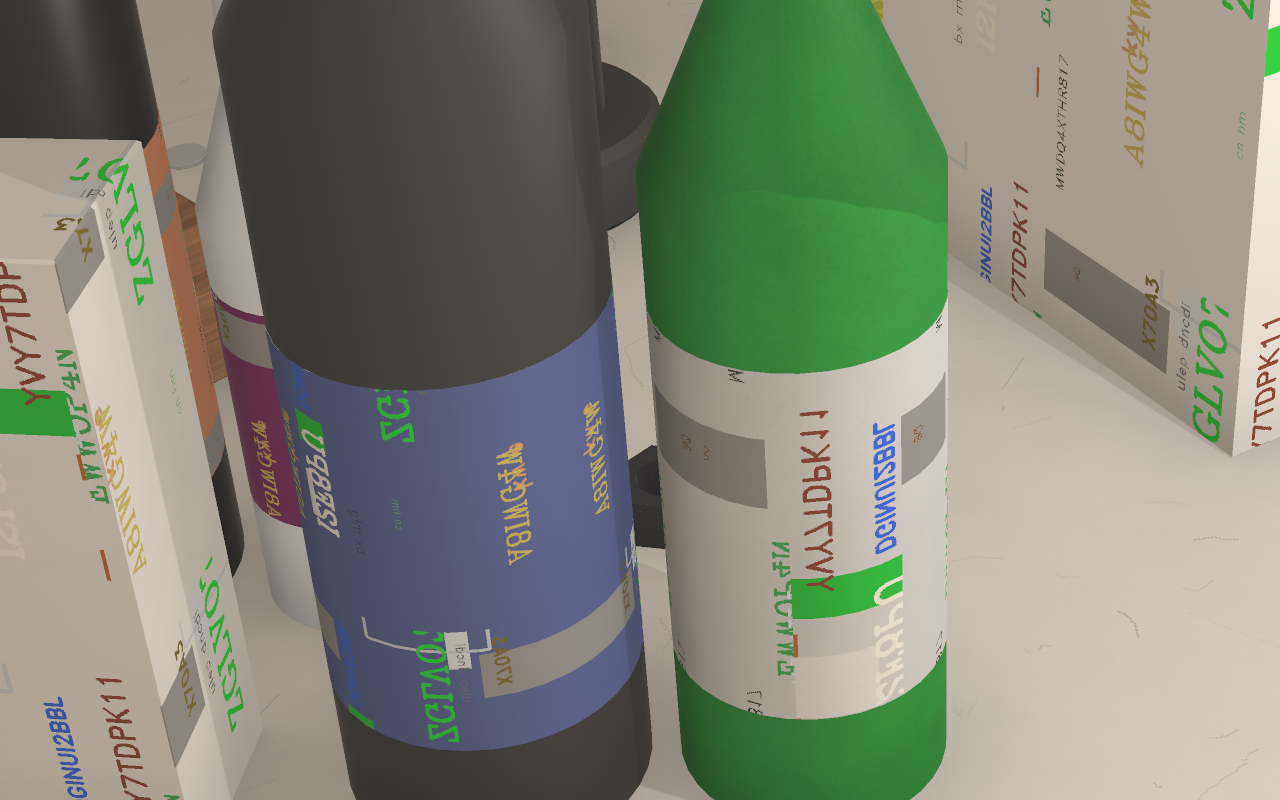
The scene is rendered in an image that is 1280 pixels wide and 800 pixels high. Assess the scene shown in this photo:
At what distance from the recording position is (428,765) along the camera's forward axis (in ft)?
2.121

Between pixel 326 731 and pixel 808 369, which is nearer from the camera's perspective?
pixel 808 369

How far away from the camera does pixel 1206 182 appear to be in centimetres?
75.3

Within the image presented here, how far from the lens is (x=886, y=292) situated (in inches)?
22.58

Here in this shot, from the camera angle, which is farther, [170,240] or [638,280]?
[638,280]

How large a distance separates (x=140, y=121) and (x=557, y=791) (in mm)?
221

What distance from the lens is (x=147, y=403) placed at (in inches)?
24.17

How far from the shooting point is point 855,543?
61.0 centimetres

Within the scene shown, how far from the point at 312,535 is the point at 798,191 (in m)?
0.163

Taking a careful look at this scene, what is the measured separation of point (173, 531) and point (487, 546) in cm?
9.0

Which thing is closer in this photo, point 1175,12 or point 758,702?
point 758,702

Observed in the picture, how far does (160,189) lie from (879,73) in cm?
23.9

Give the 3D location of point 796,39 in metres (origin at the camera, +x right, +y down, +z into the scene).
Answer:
(0.036, -0.082, 0.550)

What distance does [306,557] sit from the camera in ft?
2.407

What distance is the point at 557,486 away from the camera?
604 millimetres

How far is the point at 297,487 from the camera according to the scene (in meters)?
0.626

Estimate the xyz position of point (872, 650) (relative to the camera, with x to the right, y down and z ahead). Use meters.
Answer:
(0.061, 0.065, 0.632)

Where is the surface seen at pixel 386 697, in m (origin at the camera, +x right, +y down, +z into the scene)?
(-0.067, 0.078, 0.638)

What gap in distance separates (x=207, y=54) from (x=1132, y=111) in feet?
1.575

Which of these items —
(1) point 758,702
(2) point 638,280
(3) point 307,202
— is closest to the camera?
(3) point 307,202

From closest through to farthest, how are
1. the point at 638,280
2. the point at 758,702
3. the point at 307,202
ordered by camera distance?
the point at 307,202, the point at 758,702, the point at 638,280

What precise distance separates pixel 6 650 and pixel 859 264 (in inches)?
9.62

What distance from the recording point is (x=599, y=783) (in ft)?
2.176
